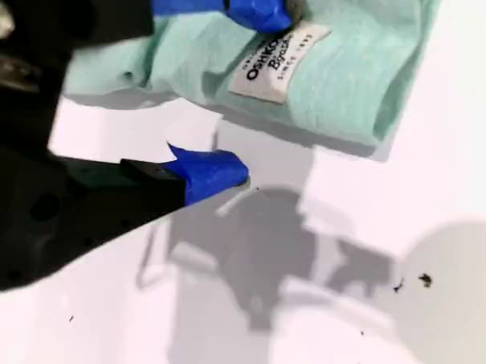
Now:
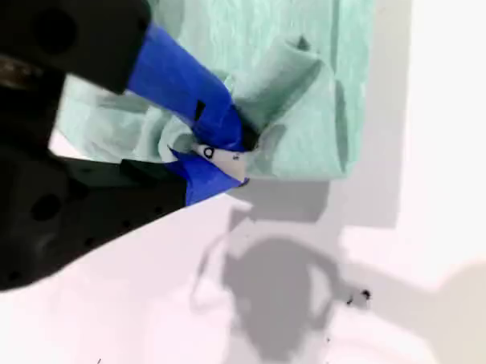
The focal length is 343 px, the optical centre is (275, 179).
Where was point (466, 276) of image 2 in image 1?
out of view
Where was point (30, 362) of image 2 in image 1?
out of view
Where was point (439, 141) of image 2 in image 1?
out of view
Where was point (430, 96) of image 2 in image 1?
out of view
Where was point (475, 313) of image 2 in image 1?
out of view
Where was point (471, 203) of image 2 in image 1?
out of view
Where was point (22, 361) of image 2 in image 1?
out of view
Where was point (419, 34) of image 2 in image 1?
out of view
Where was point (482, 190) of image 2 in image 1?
out of view
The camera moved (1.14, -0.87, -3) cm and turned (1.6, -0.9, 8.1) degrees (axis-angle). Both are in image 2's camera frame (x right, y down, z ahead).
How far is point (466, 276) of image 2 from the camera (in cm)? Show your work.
Match in image 1: out of view, so can't triangulate
Estimated depth ≈ 10.3 cm
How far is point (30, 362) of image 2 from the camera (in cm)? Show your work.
Match in image 1: out of view, so can't triangulate
Estimated depth ≈ 26.2 cm
